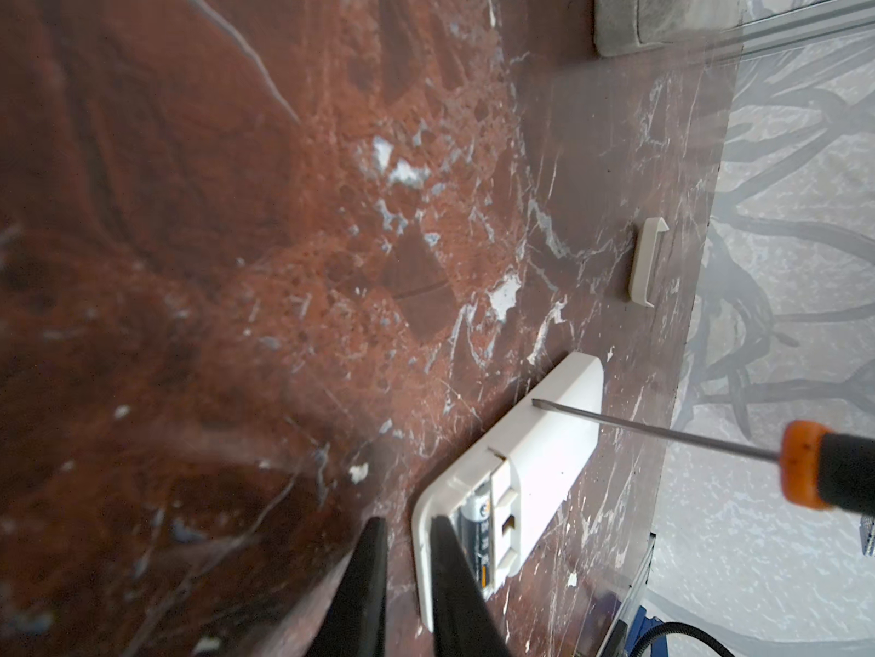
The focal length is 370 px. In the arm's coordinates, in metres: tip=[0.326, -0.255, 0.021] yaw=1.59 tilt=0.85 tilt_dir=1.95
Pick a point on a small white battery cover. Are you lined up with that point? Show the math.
Small white battery cover: at (648, 262)
Going straight down, the gripper lands at: (375, 518)
Offset right in the image ≈ 0.241 m
Offset up in the image ≈ 0.059 m
Image right, in the arm's axes = (cos(yaw), sin(yaw)) = (cos(1.59), sin(1.59)) = (-0.019, 1.000)
Image up, in the arm's axes = (-sin(yaw), cos(yaw)) = (-1.000, -0.019)
Move = offset right × image right + offset up × image up = 0.241 × (-0.019, 1.000) + 0.059 × (-1.000, -0.019) = (-0.064, 0.240) m
Target = tip + move = (0.326, -0.255) + (-0.064, 0.240) = (0.262, -0.015) m
Length of the move = √((-0.064)² + 0.240²) = 0.248 m
Lined up (within 0.02 m)? 0.248 ≥ 0.02, so no
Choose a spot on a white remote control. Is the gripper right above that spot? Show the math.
White remote control: at (541, 450)
Going straight down, the gripper lands at: (375, 518)
Offset right in the image ≈ 0.071 m
Offset up in the image ≈ -0.003 m
Image right, in the arm's axes = (cos(yaw), sin(yaw)) = (cos(1.59), sin(1.59)) = (-0.019, 1.000)
Image up, in the arm's axes = (-sin(yaw), cos(yaw)) = (-1.000, -0.019)
Move = offset right × image right + offset up × image up = 0.071 × (-0.019, 1.000) + (-0.003) × (-1.000, -0.019) = (0.002, 0.071) m
Target = tip + move = (0.326, -0.255) + (0.002, 0.071) = (0.328, -0.184) m
Length of the move = √(0.002² + 0.071²) = 0.071 m
Lined up (within 0.02 m)? 0.071 ≥ 0.02, so no
